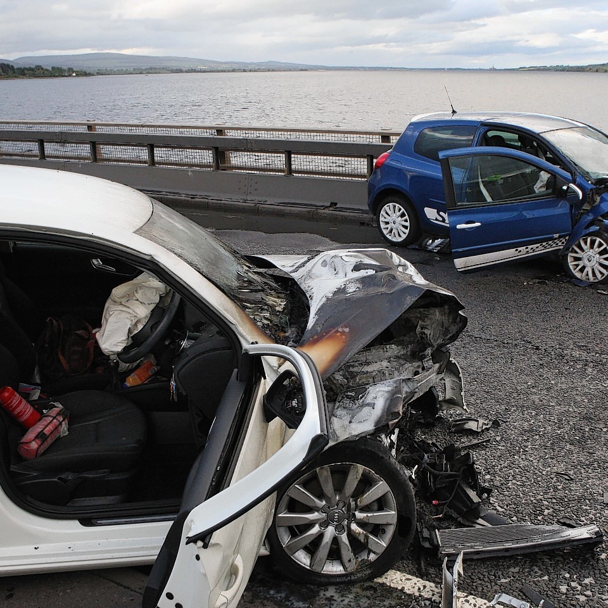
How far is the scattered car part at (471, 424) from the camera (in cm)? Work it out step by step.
Edge pixels: (449, 424), (500, 425)
Actual size ≈ 33.3 cm
Size in the image = √((500 − 449)² + (425 − 424)²) = 51 px
Focal length ≈ 720 px
Depth = focal length × actual size / size in the image = 720 × 33.3 / 51 = 470.1 cm
